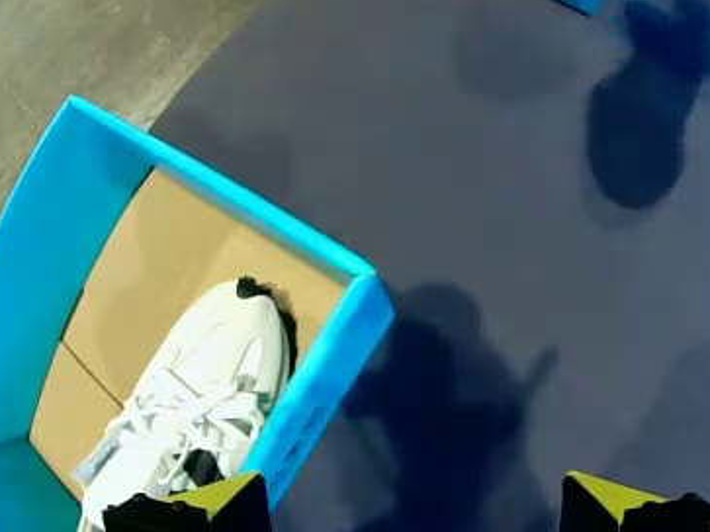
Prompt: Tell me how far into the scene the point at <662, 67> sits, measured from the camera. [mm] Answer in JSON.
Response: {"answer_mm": 339}

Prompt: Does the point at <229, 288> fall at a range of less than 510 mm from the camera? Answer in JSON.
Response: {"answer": true}

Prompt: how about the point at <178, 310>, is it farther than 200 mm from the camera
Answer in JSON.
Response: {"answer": true}

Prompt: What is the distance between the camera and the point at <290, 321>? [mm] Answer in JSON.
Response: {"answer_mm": 330}

